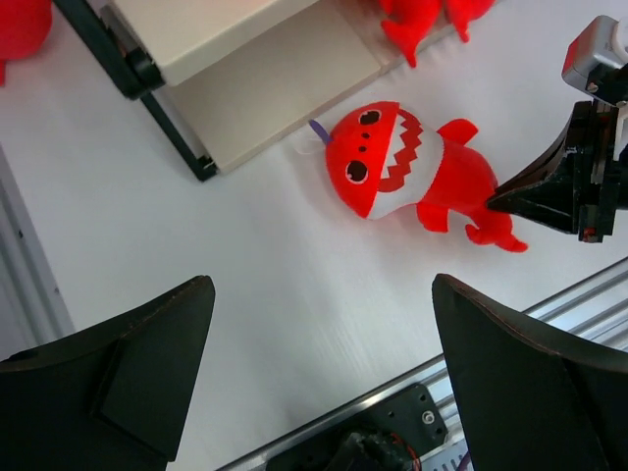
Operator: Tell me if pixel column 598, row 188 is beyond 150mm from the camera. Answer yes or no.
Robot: Yes.
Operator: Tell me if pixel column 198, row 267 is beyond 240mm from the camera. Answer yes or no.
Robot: Yes.
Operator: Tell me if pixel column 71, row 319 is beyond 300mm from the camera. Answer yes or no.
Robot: Yes.
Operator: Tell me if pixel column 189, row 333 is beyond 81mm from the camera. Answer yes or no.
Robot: Yes.
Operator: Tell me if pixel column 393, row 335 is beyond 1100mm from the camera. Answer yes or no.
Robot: No.
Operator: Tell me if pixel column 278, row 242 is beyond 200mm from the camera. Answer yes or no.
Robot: Yes.
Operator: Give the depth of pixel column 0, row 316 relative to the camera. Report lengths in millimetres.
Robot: 426mm.
